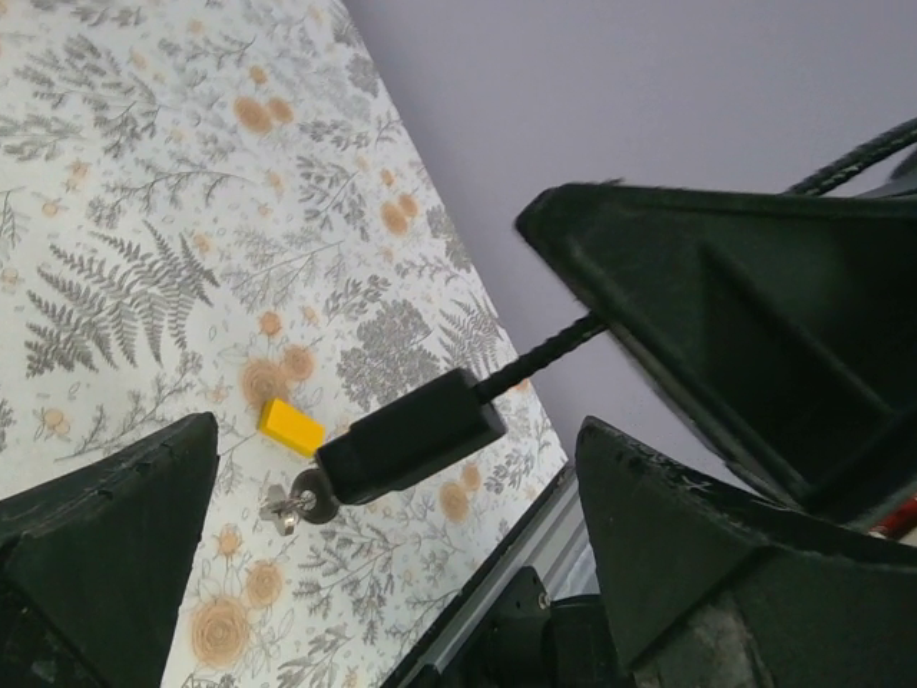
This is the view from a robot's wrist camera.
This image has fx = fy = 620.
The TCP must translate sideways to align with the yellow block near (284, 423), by 8.3 centimeters left.
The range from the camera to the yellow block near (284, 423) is 45.6 centimeters.
